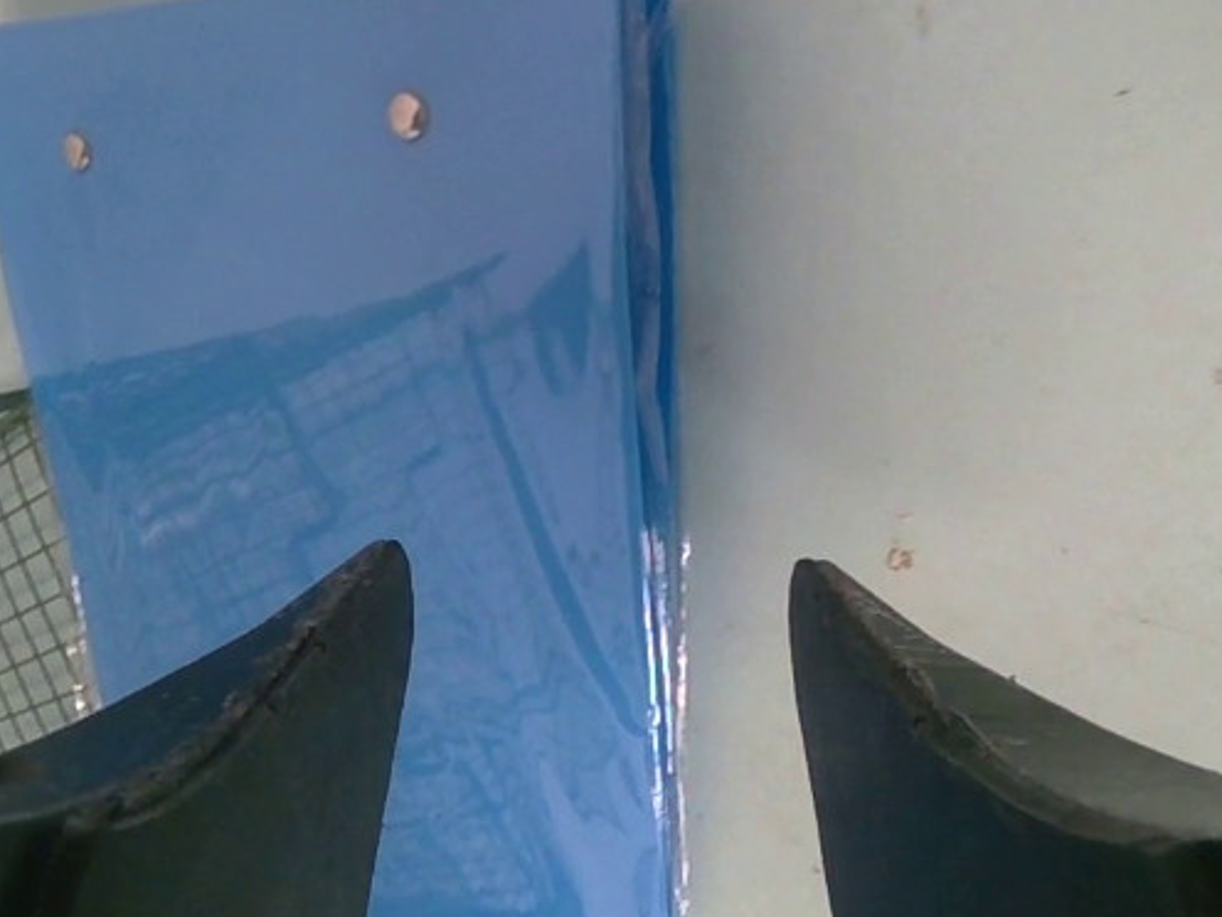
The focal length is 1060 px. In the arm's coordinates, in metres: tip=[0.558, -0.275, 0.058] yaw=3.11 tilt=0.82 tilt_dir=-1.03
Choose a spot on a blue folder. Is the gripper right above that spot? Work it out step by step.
Blue folder: pixel (341, 309)
Going straight down, the gripper lands at: (705, 511)
Error right in the image ≈ -0.066 m
Error up in the image ≈ 0.033 m
Image right, in the arm's axes = (cos(yaw), sin(yaw)) = (cos(3.11), sin(3.11)) = (-1.000, 0.032)
Image up, in the arm's axes = (-sin(yaw), cos(yaw)) = (-0.032, -1.000)
Move = error right × image right + error up × image up = -0.066 × (-1.000, 0.032) + 0.033 × (-0.032, -1.000) = (0.065, -0.035) m
Target = tip + move = (0.558, -0.275) + (0.065, -0.035) = (0.623, -0.310) m
Distance to move = √(0.065² + (-0.035)²) = 0.074 m
Lined up (within 0.02 m)? 0.074 ≥ 0.02, so no
